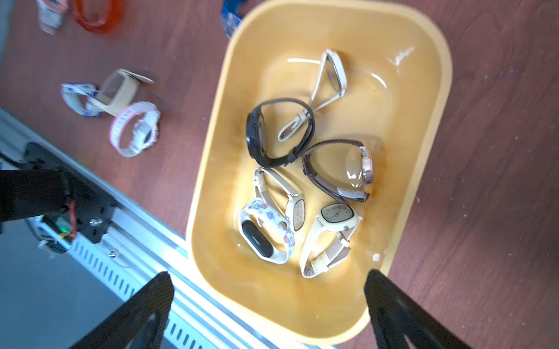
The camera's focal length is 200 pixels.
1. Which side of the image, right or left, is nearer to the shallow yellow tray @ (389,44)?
Right
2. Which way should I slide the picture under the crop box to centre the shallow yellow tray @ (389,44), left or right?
Left
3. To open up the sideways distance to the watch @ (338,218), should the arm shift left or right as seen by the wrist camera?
Left
